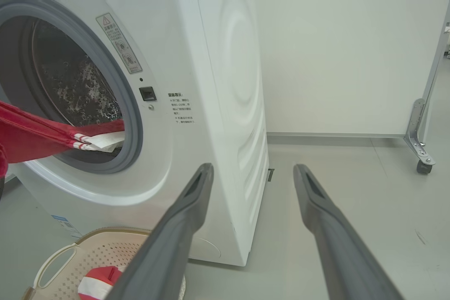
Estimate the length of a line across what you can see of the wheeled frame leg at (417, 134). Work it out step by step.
True size: about 25.2 cm
Edge pixels: (413, 108), (423, 173)
Apparent size = sqrt((423 - 413)^2 + (173 - 108)^2) = 66 px
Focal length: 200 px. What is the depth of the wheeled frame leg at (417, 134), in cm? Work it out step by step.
Distance = focal length * true size / apparent size = 200 * 25.2 / 66 = 76.4 cm
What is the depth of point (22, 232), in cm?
72.4
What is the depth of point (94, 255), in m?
0.511
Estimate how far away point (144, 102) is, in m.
0.310
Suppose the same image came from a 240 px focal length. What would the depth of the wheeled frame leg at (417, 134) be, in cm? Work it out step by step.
Distance = focal length * true size / apparent size = 240 * 25.2 / 66 = 91.6 cm
